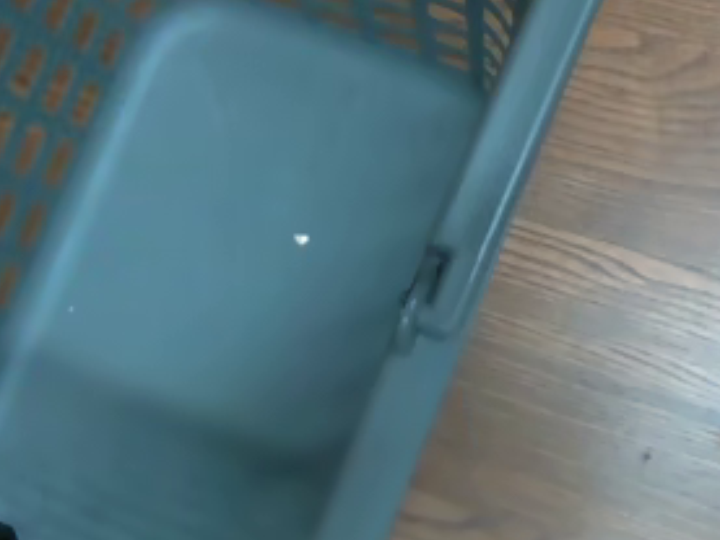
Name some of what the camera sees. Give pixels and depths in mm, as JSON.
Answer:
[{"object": "basket", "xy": [146, 219], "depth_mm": 493}]

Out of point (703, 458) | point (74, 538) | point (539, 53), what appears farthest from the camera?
point (74, 538)

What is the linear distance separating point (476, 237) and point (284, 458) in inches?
11.46

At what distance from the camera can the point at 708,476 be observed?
42.8cm

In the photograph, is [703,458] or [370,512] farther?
[703,458]

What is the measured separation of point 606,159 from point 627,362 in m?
0.114

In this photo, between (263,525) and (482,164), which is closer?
(482,164)

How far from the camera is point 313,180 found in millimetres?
474

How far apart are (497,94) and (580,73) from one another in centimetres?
29.9

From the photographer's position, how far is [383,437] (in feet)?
0.656

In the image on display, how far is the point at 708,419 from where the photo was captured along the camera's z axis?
0.432 m

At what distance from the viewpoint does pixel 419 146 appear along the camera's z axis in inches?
18.20

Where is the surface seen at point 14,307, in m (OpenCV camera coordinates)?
(-0.188, 0.021, 0.490)

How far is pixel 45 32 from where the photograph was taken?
1.432ft

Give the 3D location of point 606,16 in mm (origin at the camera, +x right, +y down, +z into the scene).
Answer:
(143, -146, 474)

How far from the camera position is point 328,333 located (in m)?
0.461

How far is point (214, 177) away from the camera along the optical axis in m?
0.487

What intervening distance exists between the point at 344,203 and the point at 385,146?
39 millimetres
